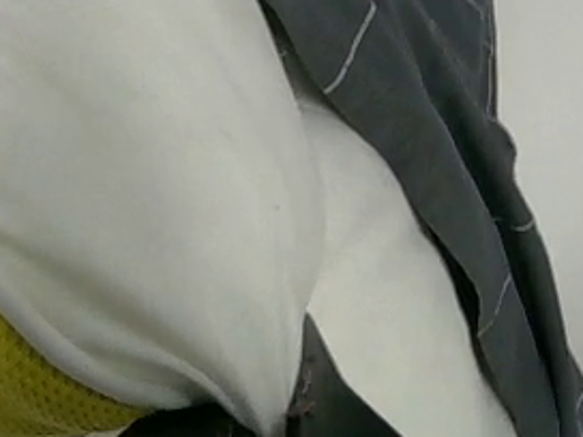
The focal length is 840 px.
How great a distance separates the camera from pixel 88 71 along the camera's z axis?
10.1 centimetres

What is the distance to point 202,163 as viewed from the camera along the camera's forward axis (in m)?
0.105

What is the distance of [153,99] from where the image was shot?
0.104 m

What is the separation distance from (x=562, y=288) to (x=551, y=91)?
0.129 m

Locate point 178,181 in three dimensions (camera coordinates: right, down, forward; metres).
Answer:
(-0.014, -0.005, 0.103)

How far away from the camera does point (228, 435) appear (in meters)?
0.092

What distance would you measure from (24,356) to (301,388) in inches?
1.35

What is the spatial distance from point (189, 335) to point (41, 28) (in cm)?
4.1

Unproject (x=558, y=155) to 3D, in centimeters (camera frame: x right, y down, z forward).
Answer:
(17.3, -4.1, 55.1)

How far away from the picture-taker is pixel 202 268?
101mm

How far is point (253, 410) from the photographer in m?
0.099

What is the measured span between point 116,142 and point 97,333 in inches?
0.90

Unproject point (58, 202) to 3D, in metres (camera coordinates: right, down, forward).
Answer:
(-0.027, -0.002, 0.097)

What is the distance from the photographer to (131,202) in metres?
0.100

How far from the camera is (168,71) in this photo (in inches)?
4.19

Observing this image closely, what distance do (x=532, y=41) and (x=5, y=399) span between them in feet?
1.669

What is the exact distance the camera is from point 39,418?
0.337 ft
